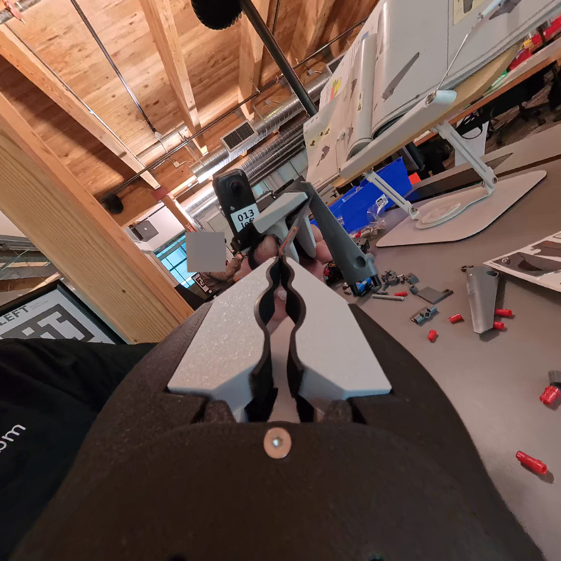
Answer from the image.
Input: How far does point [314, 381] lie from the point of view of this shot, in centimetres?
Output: Its depth is about 7 centimetres.
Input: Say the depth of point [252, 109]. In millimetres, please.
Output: Around 4835 millimetres.
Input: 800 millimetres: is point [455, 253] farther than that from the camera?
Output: no
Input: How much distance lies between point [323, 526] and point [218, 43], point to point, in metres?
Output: Roughly 4.84 metres.
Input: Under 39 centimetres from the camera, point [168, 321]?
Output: no
